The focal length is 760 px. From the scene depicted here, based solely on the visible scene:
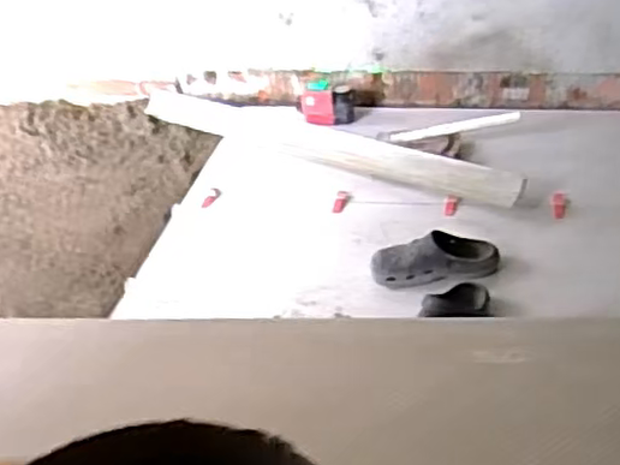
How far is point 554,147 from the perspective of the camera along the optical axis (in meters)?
1.915

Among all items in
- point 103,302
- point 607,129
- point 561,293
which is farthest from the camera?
point 607,129

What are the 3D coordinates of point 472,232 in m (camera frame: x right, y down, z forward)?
(0.345, 0.000, 1.578)

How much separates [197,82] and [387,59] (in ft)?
1.839

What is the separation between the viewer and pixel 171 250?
1.738 meters

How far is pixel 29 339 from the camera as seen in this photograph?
821 millimetres

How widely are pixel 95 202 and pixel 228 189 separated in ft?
1.076

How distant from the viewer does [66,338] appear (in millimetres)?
830

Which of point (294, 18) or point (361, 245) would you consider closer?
point (361, 245)

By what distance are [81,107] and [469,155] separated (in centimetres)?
116.5

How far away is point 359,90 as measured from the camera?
2132 millimetres

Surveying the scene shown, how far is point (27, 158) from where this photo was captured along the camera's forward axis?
213.4cm

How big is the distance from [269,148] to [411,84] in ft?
1.451

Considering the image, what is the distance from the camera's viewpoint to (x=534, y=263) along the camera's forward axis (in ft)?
4.893

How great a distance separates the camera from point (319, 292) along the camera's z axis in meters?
1.557

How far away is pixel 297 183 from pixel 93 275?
50.6cm

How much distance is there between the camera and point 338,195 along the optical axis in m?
1.823

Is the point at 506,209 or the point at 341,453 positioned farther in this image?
the point at 506,209

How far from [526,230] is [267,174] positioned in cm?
67.3

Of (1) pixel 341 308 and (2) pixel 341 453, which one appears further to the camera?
(1) pixel 341 308

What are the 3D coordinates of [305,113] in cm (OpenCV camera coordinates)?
(-0.3, -32.1, 211.1)

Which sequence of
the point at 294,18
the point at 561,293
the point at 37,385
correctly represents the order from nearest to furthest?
the point at 37,385 < the point at 561,293 < the point at 294,18

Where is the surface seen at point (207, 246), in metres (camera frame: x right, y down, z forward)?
(-0.216, 0.034, 1.729)
